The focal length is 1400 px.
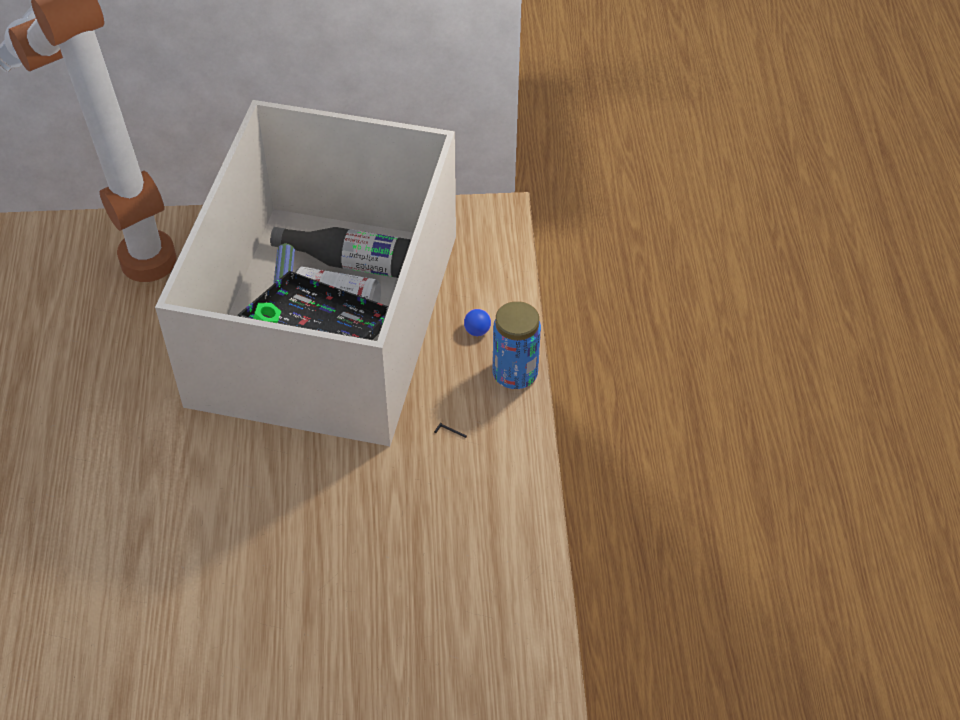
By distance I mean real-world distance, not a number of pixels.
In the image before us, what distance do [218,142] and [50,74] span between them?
315mm

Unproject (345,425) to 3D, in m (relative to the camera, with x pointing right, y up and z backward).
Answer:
(-0.183, -0.089, -1.911)

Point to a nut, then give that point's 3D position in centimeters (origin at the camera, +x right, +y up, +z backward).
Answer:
(268, 311), at (-28.5, 6.5, -188.9)

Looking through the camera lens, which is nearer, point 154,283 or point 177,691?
point 177,691

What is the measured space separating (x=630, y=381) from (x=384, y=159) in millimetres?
1193

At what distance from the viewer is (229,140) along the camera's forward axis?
2.556m

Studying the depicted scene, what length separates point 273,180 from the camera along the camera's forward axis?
7.032ft

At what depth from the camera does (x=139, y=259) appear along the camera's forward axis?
208.8 centimetres

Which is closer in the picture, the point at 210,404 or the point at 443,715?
the point at 443,715

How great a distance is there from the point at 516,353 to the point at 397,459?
218mm

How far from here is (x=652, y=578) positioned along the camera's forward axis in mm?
2797

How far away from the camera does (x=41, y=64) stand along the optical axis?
199.2cm

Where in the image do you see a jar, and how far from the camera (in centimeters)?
(516, 345), 190.2 centimeters

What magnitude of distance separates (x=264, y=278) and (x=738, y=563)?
1225mm

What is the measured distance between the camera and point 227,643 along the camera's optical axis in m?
1.746

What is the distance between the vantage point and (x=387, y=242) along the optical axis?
207.3cm

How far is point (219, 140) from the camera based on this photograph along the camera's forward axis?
2555 mm

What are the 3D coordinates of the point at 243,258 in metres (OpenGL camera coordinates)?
(-0.352, 0.151, -2.089)

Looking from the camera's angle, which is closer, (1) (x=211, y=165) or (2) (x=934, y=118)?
(1) (x=211, y=165)
